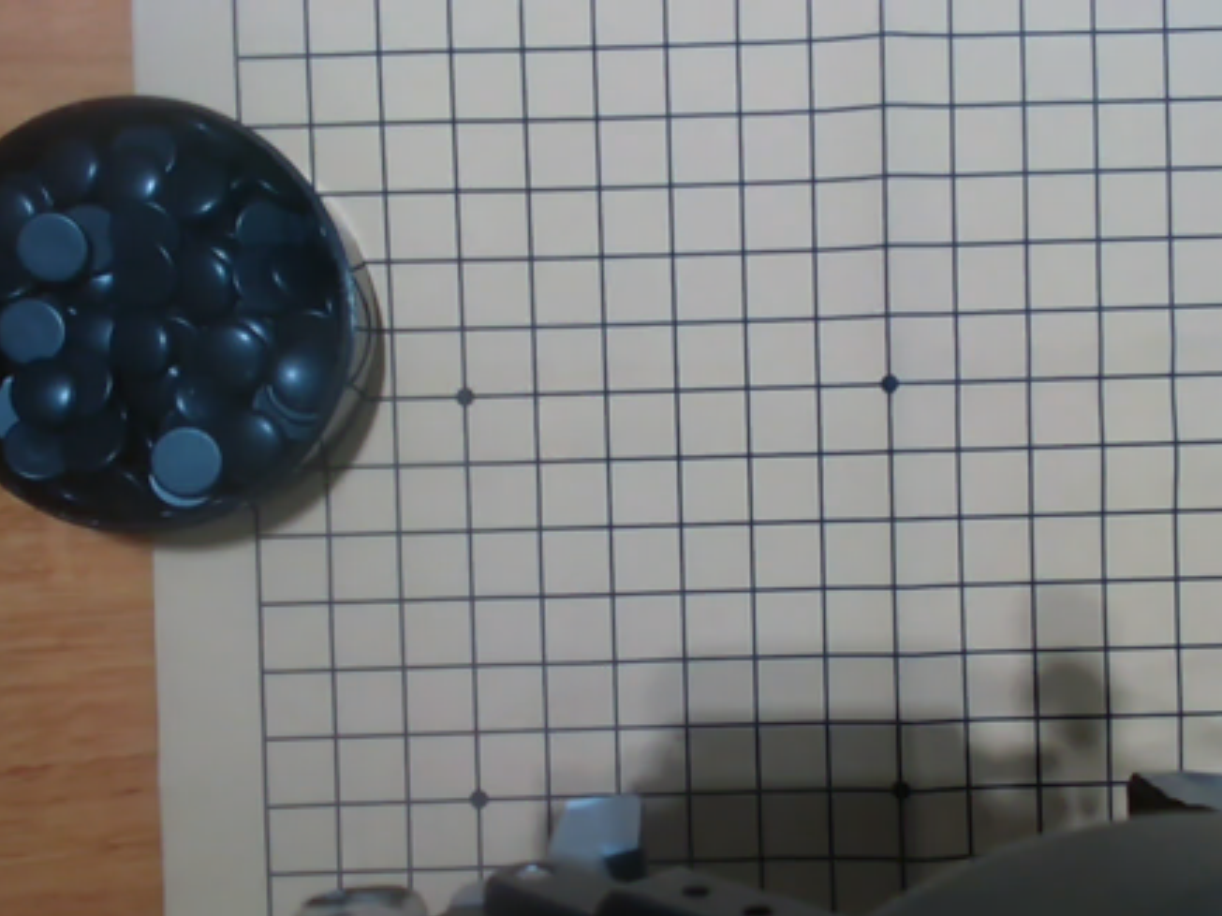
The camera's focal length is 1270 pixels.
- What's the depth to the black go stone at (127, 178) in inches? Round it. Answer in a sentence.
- In this image, the depth of the black go stone at (127, 178) is roughly 15 in.
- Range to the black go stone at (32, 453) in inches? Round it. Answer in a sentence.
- The black go stone at (32, 453) appears at a camera distance of 15 in.
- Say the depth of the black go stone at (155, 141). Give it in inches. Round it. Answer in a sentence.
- The black go stone at (155, 141) is at a depth of 15 in.
